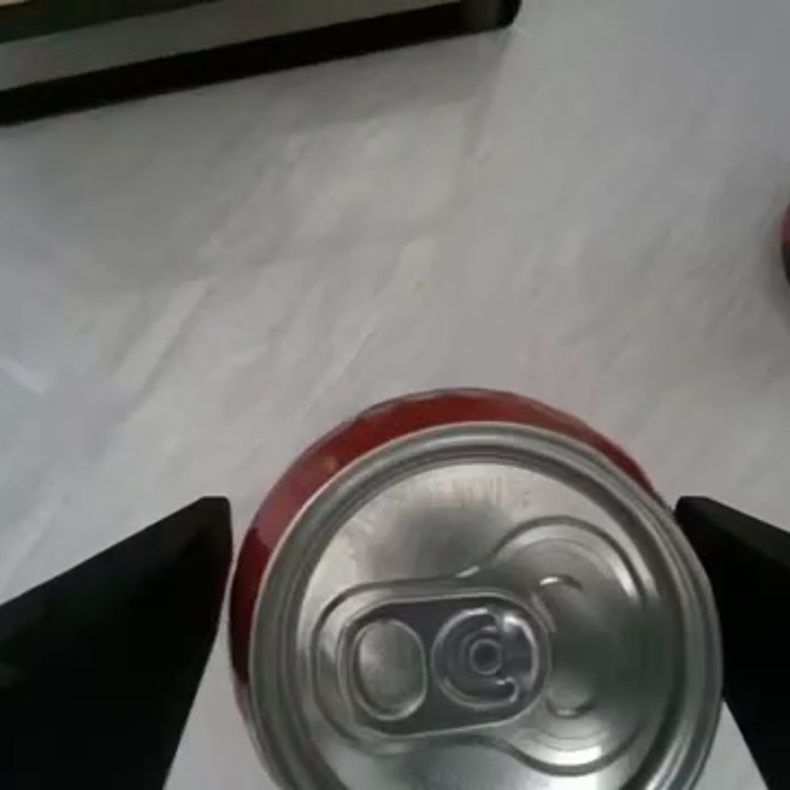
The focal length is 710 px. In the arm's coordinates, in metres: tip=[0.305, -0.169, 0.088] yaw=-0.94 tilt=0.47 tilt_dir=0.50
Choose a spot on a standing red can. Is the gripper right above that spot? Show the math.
Standing red can: pixel (472, 604)
Spot straight below the gripper: (444, 525)
Error right in the image ≈ -0.002 m
Error up in the image ≈ -0.006 m
Image right, in the arm's axes = (cos(yaw), sin(yaw)) = (cos(-0.94), sin(-0.94)) = (0.590, -0.808)
Image up, in the arm's axes = (-sin(yaw), cos(yaw)) = (0.808, 0.590)
Move = error right × image right + error up × image up = -0.002 × (0.590, -0.808) + (-0.006) × (0.808, 0.590) = (-0.006, -0.002) m
Target = tip + move = (0.305, -0.169) + (-0.006, -0.002) = (0.299, -0.171) m
Distance to move = √((-0.006)² + (-0.002)²) = 0.006 m
Lined up (within 0.02 m)? 0.006 < 0.02, so yes
